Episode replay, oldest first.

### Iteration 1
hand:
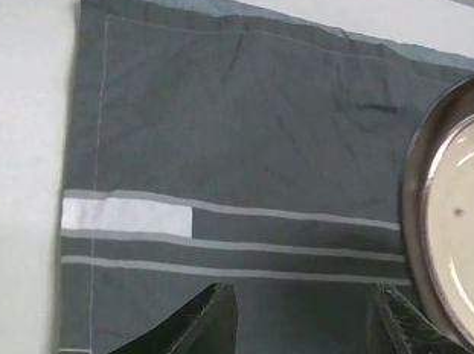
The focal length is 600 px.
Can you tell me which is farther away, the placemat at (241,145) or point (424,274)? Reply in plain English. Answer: the placemat at (241,145)
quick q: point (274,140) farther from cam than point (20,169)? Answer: yes
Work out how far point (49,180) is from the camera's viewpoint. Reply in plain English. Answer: Roughly 42.8 cm.
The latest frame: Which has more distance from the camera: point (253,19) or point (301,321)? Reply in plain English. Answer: I'd go with point (253,19).
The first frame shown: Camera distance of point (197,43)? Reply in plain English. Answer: It's about 52.3 cm away.

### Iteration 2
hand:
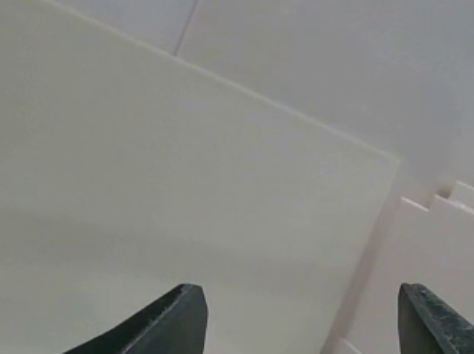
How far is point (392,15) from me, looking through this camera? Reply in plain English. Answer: Estimated at 107.3 cm.
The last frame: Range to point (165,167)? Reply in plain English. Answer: The depth is 93.6 cm.
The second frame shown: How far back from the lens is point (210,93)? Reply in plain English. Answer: Point (210,93) sits about 93.2 cm away.
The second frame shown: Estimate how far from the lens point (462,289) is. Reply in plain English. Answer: Roughly 102.9 cm.
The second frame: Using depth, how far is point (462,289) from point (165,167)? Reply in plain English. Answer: ~56.6 cm
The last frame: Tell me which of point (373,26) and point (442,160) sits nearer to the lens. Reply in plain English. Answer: point (373,26)
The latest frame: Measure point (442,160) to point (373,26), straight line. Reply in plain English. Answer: Roughly 37.4 cm.
